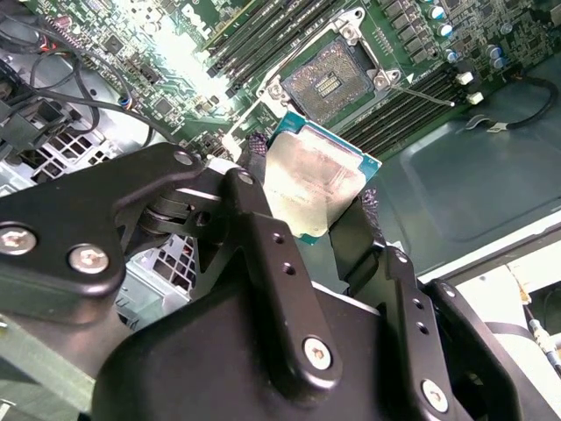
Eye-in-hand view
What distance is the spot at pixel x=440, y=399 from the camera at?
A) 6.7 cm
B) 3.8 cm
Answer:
A
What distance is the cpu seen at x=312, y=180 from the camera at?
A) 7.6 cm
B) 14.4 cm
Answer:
B
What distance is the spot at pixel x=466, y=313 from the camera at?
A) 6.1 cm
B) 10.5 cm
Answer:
B
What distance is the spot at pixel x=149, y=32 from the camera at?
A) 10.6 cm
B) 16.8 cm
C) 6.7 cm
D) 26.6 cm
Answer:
D
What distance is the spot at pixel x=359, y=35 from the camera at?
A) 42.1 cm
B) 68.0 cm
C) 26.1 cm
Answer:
C
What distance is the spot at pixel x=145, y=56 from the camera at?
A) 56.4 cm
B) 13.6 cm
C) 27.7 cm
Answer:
C
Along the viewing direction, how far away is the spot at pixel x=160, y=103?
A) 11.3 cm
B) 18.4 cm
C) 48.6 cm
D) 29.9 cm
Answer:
D
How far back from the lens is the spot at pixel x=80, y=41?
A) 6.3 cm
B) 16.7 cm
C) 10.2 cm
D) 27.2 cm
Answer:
D
